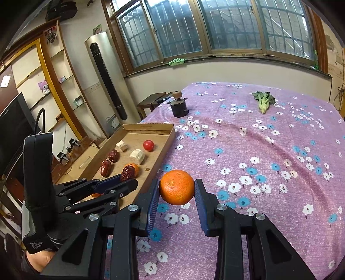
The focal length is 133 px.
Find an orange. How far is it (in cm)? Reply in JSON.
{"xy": [177, 187], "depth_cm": 10.8}
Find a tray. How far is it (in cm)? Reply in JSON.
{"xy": [168, 140], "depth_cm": 34.3}
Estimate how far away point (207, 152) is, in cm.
31.8
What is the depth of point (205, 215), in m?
0.07
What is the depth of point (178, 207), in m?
0.23
